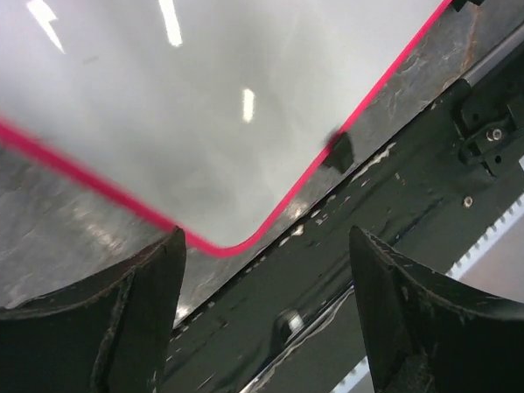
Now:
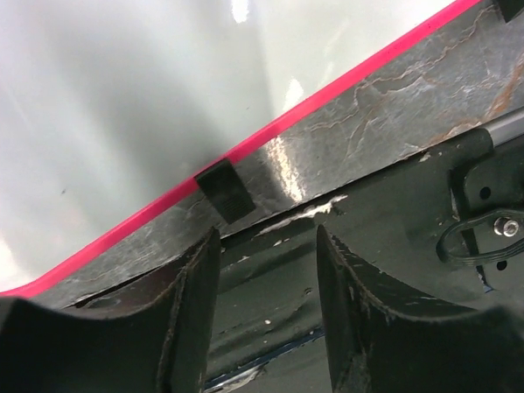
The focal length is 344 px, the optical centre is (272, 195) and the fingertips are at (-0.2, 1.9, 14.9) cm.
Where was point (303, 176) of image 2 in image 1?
[368, 137]
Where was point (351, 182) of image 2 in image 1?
[395, 133]
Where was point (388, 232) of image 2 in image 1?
[425, 159]
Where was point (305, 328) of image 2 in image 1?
[393, 234]
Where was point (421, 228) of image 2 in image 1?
[443, 151]
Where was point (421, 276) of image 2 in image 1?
[452, 181]
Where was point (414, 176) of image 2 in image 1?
[430, 119]
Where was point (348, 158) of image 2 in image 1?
[390, 119]
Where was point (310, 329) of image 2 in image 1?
[396, 234]
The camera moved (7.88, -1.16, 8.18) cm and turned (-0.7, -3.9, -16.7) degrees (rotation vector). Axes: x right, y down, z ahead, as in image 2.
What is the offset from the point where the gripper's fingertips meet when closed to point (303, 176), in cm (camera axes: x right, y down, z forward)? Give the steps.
In image 1: (368, 137)
Lens distortion: small
Without the rotation = (368, 137) rotated by (0.7, 3.9, 16.7) degrees = (407, 166)
Disparity in x = 407 - 303 = 104 px
Pixels from centre = 407 - 272 = 135 px
Depth = (focal length * move right - pixels from centre * move ahead) / disparity = (344 * 7.88 - 135 * 8.18) / 104 = (2710.72 - 1104.3) / 104 = 1606.42 / 104 = 15.4 cm
Right of the camera = (x - centre x) * depth / focal length = (303 - 272) * 15.4 / 344 = 1.4 cm
Down from the camera = (y - centre y) * depth / focal length = (176 - 195) * 15.4 / 344 = -0.9 cm
Offset = (right, down, depth) - fingertips = (1.4, -0.9, 15.4) - (-0.2, 1.9, 14.9) = (1.6, -2.8, 0.5) cm
Between the fingers? no
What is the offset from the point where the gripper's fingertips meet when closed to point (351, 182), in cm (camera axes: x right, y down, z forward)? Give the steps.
In image 1: (395, 133)
Lens distortion: small
Without the rotation = (395, 133) rotated by (0.7, 3.9, 16.7) degrees = (436, 169)
Disparity in x = 436 - 351 = 85 px
Pixels from centre = 436 - 272 = 164 px
Depth = (focal length * move right - pixels from centre * move ahead) / disparity = (344 * 7.88 - 164 * 8.18) / 85 = (2710.72 - 1341.52) / 85 = 1369.2 / 85 = 16.1 cm
Right of the camera = (x - centre x) * depth / focal length = (351 - 272) * 16.1 / 344 = 3.7 cm
Down from the camera = (y - centre y) * depth / focal length = (182 - 195) * 16.1 / 344 = -0.6 cm
Offset = (right, down, depth) - fingertips = (3.7, -0.6, 16.1) - (-0.2, 1.9, 14.9) = (3.9, -2.5, 1.2) cm
Between the fingers? no
